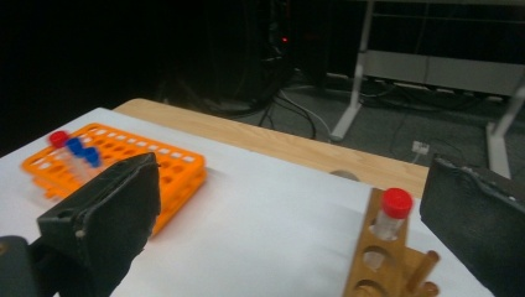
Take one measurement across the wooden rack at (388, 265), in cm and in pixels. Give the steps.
Actual size: about 6.3 cm
Edge pixels: (358, 242), (435, 262)
Apparent size = sqrt((435 - 358)^2 + (262 - 242)^2) = 80 px
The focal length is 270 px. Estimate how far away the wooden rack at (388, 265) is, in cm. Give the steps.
Depth = focal length * actual size / apparent size = 270 * 6.3 / 80 = 21.3 cm
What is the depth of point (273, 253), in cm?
30.1
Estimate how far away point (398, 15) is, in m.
1.522
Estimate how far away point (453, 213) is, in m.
0.075
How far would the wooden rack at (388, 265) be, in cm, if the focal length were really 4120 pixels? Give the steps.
Depth = focal length * actual size / apparent size = 4120 * 6.3 / 80 = 324.4 cm
